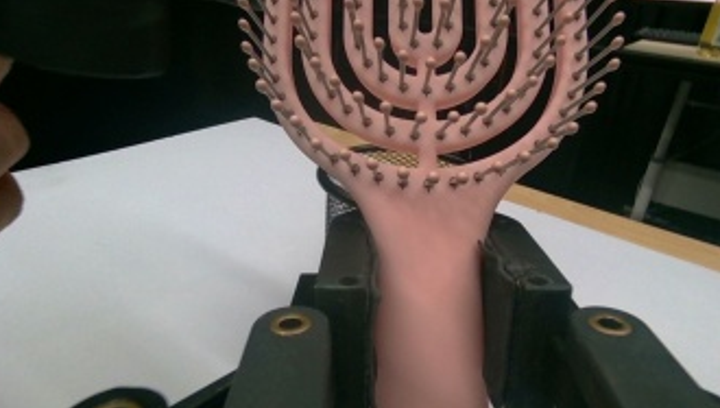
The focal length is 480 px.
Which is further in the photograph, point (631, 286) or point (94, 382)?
point (631, 286)

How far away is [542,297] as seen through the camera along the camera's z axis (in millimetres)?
69

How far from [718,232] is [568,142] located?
56.8 centimetres

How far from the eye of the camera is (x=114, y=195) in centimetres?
42.5

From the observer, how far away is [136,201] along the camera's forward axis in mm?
416

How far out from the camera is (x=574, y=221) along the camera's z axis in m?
0.456

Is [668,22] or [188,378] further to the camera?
[668,22]

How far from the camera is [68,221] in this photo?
0.380m

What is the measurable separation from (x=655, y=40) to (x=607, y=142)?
0.400m

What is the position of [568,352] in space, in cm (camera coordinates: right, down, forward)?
(3.0, 2.1, 6.6)

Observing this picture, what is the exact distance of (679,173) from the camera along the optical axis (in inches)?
58.99

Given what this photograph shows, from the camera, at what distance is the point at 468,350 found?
83 mm

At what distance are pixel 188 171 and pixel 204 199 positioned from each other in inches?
2.83

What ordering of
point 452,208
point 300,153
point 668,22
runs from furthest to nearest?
point 668,22 > point 300,153 > point 452,208

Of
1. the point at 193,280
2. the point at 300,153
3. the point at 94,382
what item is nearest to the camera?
the point at 94,382

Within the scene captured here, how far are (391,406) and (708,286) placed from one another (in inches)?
14.50

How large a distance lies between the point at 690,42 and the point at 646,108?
0.287m

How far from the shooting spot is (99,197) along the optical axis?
0.420m

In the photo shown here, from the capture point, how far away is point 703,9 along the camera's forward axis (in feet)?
4.222

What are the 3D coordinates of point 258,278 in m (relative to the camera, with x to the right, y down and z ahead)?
(-0.069, 0.051, 0.326)

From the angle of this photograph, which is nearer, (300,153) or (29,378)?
(29,378)

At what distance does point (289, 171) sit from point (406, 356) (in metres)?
0.426

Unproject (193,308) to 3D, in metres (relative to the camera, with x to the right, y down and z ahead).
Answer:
(-0.102, 0.065, 0.294)
